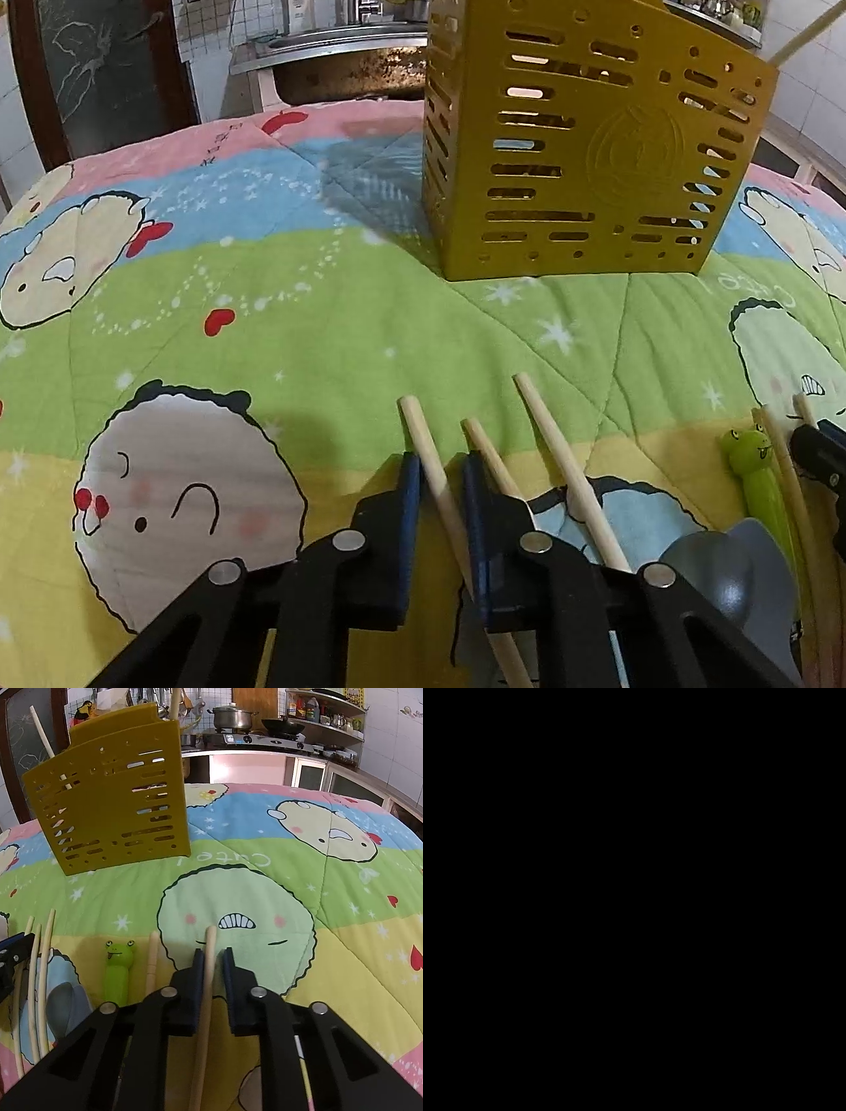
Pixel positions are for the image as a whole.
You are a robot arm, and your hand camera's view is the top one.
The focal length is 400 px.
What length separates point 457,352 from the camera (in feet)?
0.481

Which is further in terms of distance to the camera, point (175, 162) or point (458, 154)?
point (175, 162)

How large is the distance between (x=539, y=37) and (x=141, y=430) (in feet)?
0.633

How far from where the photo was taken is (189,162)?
0.838 feet

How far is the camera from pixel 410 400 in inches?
5.20

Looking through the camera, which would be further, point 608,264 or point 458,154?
point 608,264

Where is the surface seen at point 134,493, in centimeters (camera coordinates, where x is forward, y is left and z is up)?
(10.6, 10.1, -5.0)

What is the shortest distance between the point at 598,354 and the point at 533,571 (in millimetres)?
100

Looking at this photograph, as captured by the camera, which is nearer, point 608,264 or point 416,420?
point 416,420

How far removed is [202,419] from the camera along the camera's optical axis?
0.415ft

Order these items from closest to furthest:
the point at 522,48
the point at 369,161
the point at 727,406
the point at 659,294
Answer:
the point at 522,48, the point at 727,406, the point at 659,294, the point at 369,161

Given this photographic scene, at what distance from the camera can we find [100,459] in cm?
11.2

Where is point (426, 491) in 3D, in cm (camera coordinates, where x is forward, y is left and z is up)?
(11.4, -0.1, -4.3)

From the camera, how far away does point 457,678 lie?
0.079 meters

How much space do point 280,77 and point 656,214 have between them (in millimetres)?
926

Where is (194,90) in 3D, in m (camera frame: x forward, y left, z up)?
(1.010, 0.787, 0.874)

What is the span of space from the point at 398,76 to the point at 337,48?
0.215m

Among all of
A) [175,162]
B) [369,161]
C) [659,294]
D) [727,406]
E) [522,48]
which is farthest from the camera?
[175,162]

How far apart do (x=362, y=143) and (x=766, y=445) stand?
282mm

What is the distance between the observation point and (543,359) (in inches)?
5.72

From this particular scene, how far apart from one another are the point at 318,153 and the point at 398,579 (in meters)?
0.256

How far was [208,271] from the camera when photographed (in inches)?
6.82

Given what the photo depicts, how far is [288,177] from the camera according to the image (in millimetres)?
223
